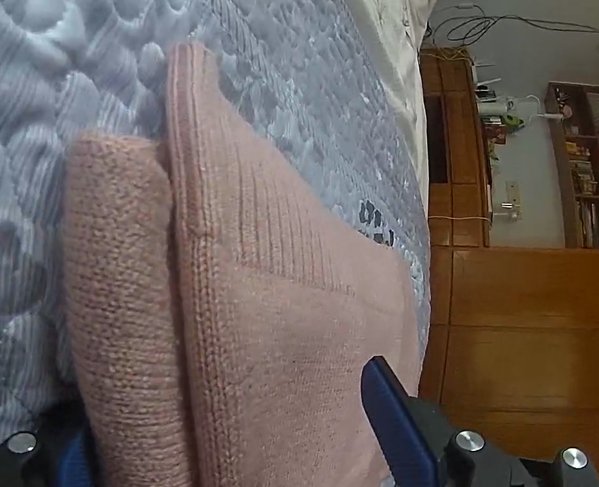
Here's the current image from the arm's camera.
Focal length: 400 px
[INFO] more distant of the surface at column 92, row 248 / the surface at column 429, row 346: The surface at column 429, row 346.
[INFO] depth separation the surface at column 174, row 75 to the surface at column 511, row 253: 62.3 in.
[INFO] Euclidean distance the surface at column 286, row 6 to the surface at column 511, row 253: 70.7 in.
